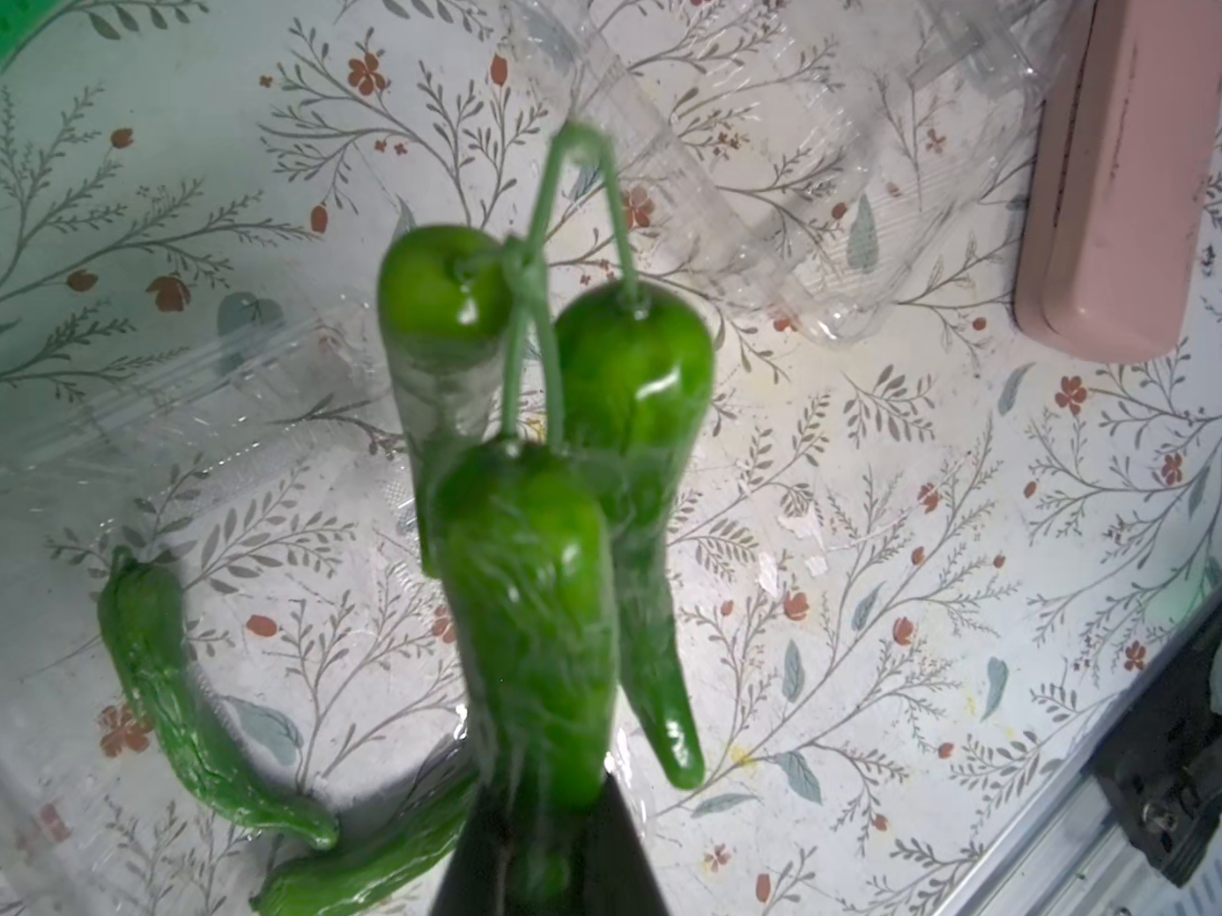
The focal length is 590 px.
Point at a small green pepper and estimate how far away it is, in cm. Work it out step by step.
Pixel: (141, 604)
Edges: (109, 576), (277, 830)
Span in the image = √((277 - 109)² + (830 - 576)²) = 305 px
Real span ≈ 8.8 cm
Depth = focal length × real span / span in the image = 590 × 8.8 / 305 = 17.0 cm
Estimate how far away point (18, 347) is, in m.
0.179
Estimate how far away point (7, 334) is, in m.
0.178
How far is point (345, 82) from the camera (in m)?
0.203
